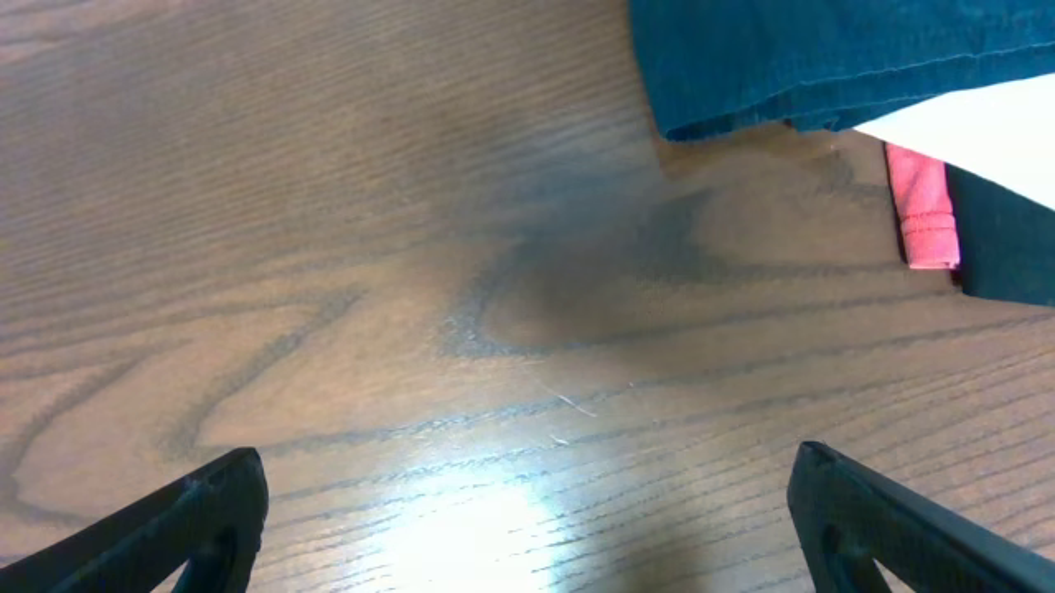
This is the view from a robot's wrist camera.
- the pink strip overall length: 0.047 m
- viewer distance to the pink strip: 0.205 m
